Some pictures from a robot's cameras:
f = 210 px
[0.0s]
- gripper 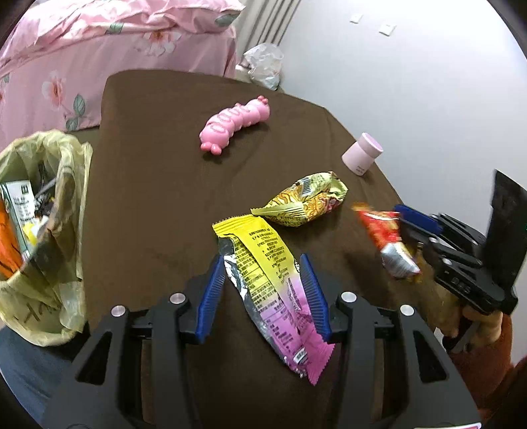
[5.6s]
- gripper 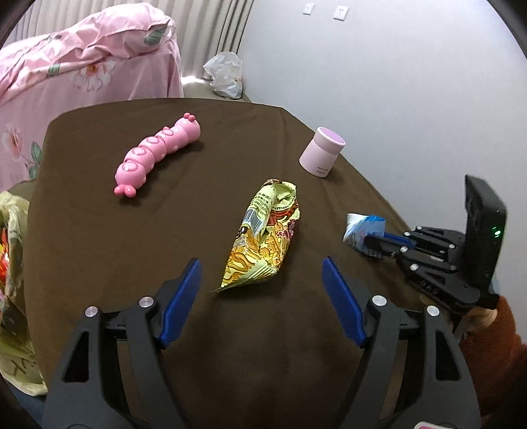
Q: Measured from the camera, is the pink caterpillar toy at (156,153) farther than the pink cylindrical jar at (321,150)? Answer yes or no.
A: no
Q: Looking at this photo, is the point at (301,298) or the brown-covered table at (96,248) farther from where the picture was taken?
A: the point at (301,298)
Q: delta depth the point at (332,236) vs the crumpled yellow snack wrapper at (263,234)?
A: 6.9 centimetres
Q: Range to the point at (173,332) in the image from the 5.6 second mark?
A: 6.6 centimetres
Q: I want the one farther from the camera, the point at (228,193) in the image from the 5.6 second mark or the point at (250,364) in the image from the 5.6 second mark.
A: the point at (228,193) in the image from the 5.6 second mark
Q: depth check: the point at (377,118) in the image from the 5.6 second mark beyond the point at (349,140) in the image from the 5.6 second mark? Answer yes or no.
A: no
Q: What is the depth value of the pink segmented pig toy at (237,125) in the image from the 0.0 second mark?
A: 22.8 centimetres
